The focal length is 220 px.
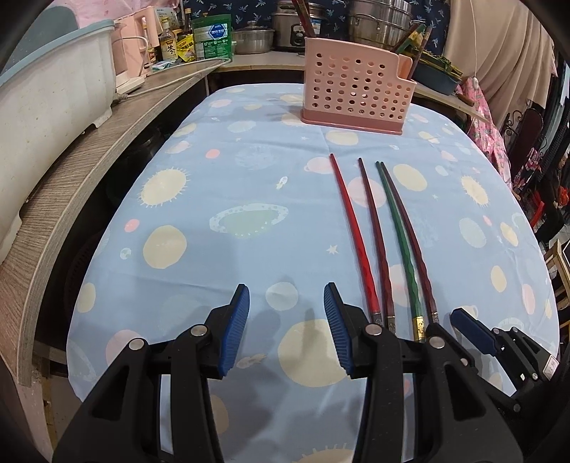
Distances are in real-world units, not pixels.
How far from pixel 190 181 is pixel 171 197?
30 millimetres

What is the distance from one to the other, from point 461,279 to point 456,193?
0.14m

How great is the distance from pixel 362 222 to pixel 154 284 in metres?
0.20

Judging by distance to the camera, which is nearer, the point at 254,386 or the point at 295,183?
the point at 254,386

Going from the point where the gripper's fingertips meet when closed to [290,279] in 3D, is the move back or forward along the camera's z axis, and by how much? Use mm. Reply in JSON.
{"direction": "forward", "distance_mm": 41}

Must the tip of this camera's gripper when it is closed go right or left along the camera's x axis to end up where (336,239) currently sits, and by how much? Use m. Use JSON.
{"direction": "right", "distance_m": 0.046}

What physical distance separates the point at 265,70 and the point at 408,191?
0.57m

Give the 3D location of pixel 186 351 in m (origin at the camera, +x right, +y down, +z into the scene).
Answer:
(-0.035, 0.042, 0.062)

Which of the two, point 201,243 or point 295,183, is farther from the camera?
point 295,183

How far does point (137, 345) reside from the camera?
2.38 inches

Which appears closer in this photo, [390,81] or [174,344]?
[174,344]

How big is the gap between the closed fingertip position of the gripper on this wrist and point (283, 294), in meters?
0.04

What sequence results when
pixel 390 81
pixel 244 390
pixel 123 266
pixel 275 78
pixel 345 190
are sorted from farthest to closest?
pixel 275 78 → pixel 390 81 → pixel 345 190 → pixel 123 266 → pixel 244 390

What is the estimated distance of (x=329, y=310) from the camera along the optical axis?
0.11m

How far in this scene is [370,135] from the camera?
1.013 feet

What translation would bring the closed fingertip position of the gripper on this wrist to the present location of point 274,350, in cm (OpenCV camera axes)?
(-0.8, 4.9, 0.7)

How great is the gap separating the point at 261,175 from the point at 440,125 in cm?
48.0

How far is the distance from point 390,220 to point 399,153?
0.14 m

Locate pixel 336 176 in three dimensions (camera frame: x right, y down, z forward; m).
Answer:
(0.059, -0.063, 0.244)

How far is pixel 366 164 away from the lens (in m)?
0.26

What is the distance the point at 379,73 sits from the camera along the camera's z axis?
245 millimetres

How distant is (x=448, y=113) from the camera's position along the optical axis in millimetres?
645

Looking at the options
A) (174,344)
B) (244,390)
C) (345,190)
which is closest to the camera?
(174,344)

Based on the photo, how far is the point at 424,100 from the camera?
61.9cm

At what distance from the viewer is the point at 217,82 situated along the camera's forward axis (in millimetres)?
594

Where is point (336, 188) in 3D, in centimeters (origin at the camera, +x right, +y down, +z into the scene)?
(5.6, -4.7, 23.3)

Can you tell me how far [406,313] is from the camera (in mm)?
152
